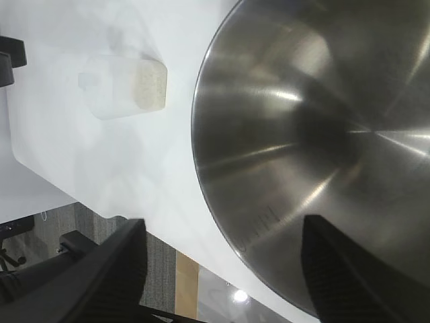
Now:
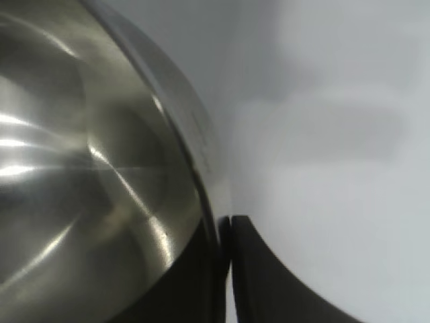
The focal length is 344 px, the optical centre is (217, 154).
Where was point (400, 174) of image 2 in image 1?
out of view
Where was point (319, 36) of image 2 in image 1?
out of view
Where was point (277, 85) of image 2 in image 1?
out of view
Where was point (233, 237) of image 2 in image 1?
on the gripper
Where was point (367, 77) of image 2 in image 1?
out of view
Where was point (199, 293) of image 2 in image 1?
on the gripper
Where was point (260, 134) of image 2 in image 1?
out of view
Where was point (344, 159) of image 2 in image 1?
out of view
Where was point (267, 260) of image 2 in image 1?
on the gripper
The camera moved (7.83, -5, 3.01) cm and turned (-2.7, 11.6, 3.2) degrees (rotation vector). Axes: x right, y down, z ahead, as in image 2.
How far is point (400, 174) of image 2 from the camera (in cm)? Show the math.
Same point in image 1: out of view, so can't triangulate
Depth by eye ~ 16.7 cm
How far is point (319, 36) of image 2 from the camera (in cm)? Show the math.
Same point in image 1: out of view, so can't triangulate
Depth by eye ~ 17.1 cm
